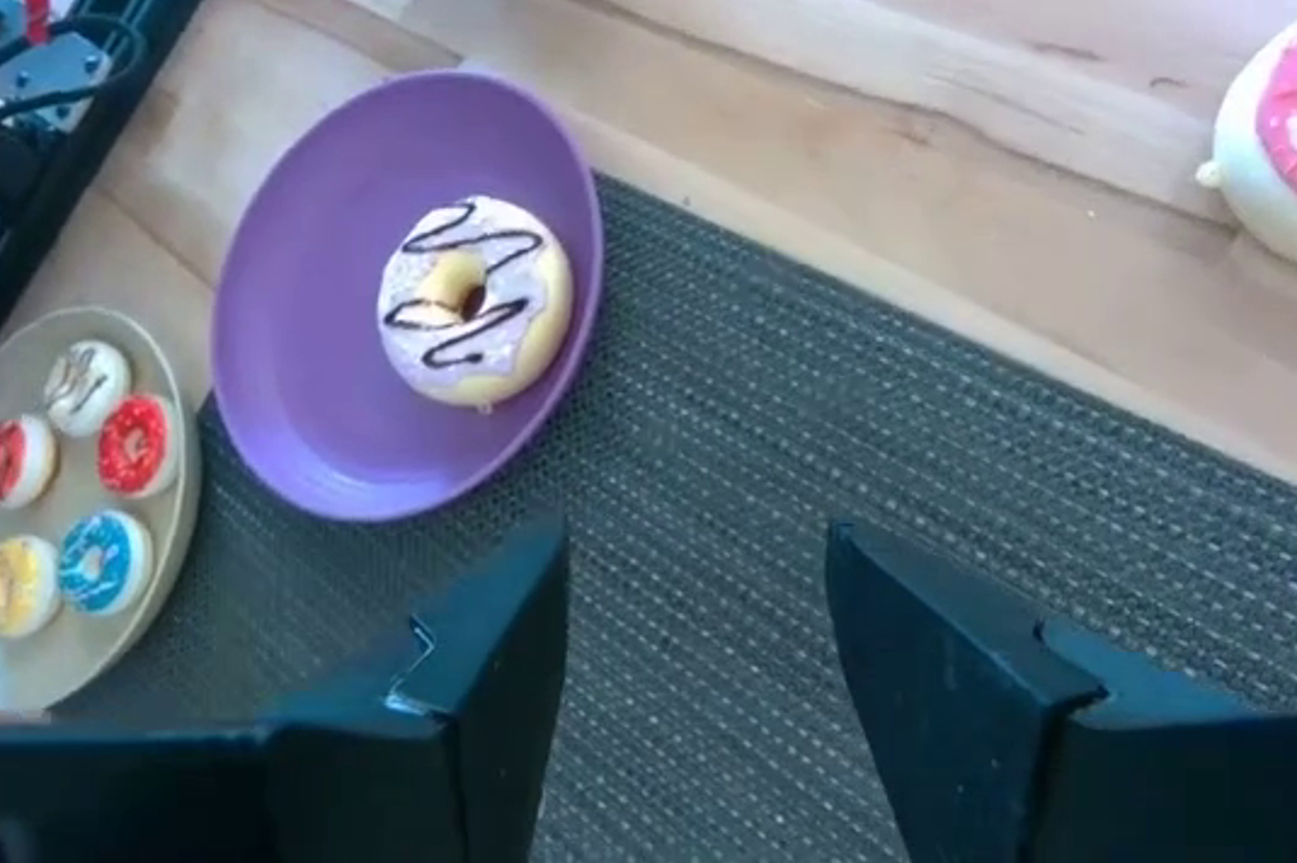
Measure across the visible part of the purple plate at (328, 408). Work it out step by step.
Real size ≈ 19.3 cm
Opposite edges: (243, 461), (567, 137)
Apparent size = sqrt((567 - 243)^2 + (461 - 137)^2) = 458 px
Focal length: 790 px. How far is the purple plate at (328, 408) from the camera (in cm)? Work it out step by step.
Depth = focal length * real size / apparent size = 790 * 19.3 / 458 = 33.3 cm
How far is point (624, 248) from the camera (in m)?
0.322
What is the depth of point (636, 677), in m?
0.285
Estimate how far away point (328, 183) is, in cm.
37.1
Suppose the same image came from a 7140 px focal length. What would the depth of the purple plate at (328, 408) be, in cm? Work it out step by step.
Depth = focal length * real size / apparent size = 7140 * 19.3 / 458 = 300.9 cm
